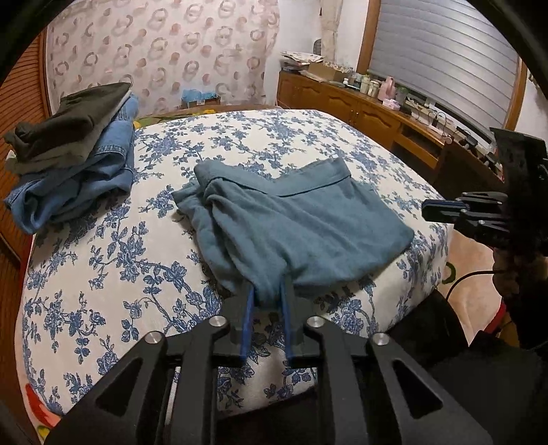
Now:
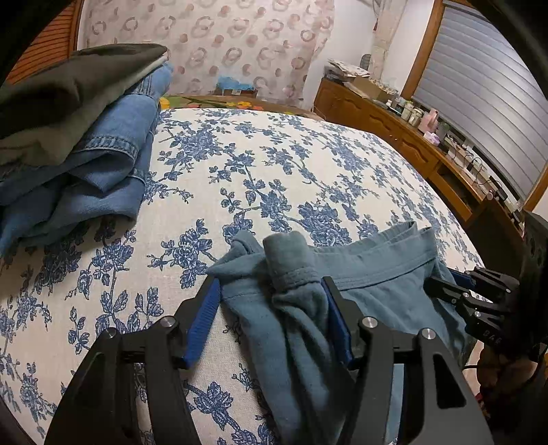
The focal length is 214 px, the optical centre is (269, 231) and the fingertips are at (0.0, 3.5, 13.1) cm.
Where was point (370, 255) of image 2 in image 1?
[281, 180]
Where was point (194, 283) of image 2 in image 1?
[166, 214]
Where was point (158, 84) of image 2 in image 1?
[130, 110]
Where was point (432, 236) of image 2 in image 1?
[342, 163]
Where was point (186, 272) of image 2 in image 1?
[161, 210]
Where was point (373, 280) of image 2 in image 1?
[284, 196]
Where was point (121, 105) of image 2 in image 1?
[111, 128]
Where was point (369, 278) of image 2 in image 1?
[280, 195]
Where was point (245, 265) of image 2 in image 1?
[191, 189]
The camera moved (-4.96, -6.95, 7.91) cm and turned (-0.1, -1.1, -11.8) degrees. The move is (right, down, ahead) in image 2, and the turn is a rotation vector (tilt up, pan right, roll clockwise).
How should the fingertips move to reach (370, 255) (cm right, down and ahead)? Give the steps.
In image 1: (281, 180)
Lens distortion: too large to triangulate
Estimated depth: about 15.7 cm
Right of the camera: about 8.2 cm
Down from the camera: about 2.0 cm
From the fingertips = (right, down, depth) - fingertips = (8.2, 2.0, 15.7) - (0.0, 3.5, 13.1) = (8.2, -1.5, 2.6) cm
If I closed now, would that point be between the fingertips? no
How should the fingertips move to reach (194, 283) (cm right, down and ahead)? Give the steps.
In image 1: (166, 214)
Lens distortion: too large to triangulate
Estimated depth: about 12.2 cm
Right of the camera: about -4.5 cm
Down from the camera: about 3.2 cm
From the fingertips = (right, down, depth) - fingertips = (-4.5, 3.2, 12.2) - (0.0, 3.5, 13.1) = (-4.5, -0.3, -0.9) cm
If I closed now, would that point be between the fingertips? maybe
